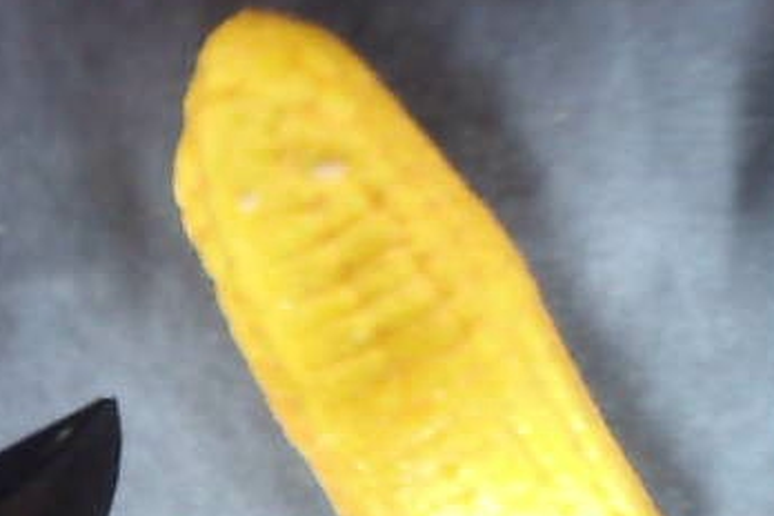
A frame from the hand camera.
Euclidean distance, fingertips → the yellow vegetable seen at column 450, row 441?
0.9cm
